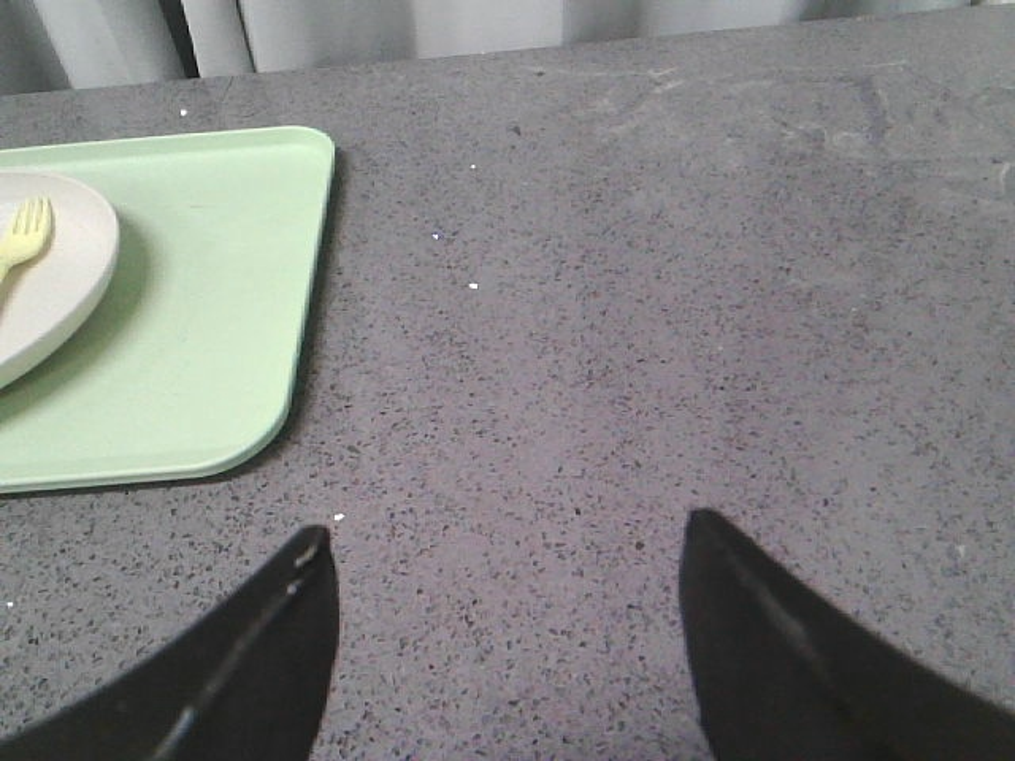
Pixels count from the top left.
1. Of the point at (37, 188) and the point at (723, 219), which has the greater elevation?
point at (37, 188)
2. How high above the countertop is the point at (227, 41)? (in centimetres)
2.0
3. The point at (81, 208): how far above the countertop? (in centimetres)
2.0
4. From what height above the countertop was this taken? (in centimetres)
26.1
